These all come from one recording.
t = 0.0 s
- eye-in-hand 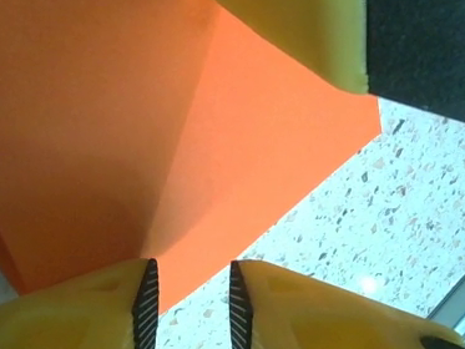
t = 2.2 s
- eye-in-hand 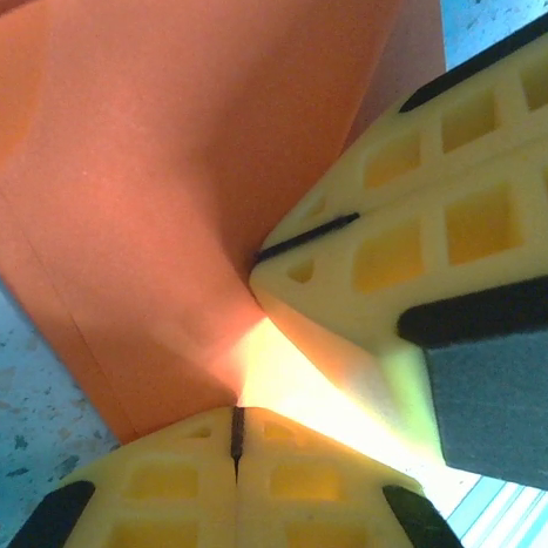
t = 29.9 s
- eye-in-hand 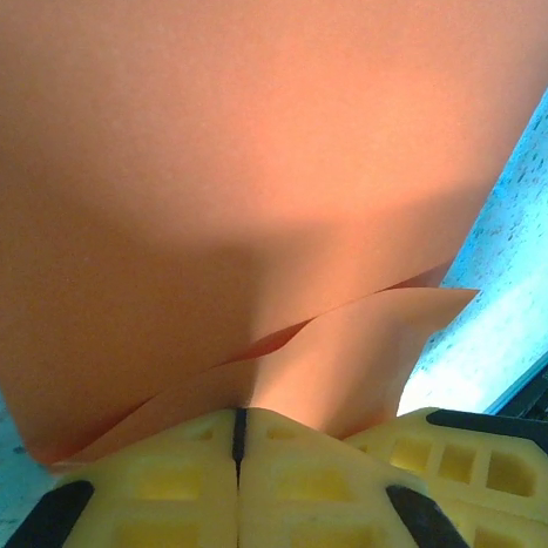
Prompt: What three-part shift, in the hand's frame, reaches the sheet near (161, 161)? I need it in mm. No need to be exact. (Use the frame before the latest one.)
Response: left by 12 millimeters, up by 56 millimeters, forward by 1 millimeter

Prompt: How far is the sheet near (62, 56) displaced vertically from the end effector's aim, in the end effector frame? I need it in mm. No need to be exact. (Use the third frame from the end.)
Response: up by 44 millimeters

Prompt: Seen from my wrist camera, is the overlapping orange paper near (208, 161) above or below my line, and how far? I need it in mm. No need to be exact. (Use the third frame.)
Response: up by 59 millimeters

